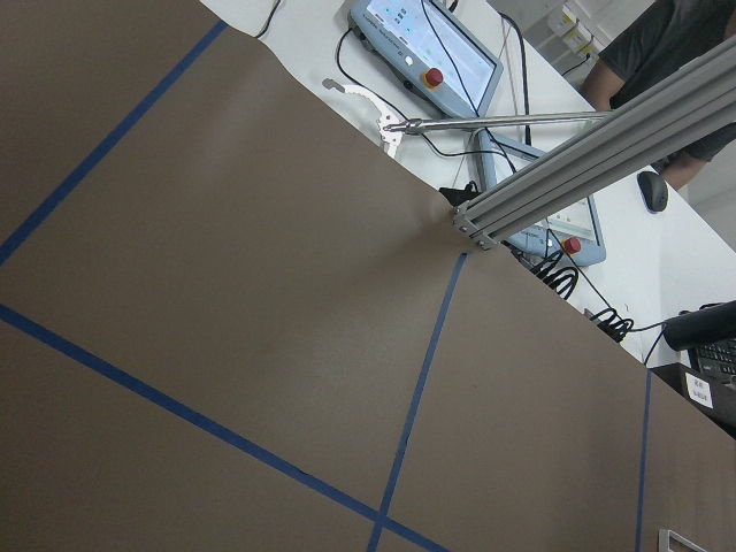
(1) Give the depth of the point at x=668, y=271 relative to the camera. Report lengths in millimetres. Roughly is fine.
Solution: 1217 mm
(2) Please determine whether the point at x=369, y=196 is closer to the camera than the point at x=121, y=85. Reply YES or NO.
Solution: NO
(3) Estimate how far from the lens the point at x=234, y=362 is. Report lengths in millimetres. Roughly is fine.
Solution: 487 mm
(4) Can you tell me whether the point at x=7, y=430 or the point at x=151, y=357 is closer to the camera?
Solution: the point at x=7, y=430
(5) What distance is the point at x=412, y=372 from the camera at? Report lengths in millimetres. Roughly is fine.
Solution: 595 mm
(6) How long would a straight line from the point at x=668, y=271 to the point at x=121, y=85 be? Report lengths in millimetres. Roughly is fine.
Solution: 1172 mm
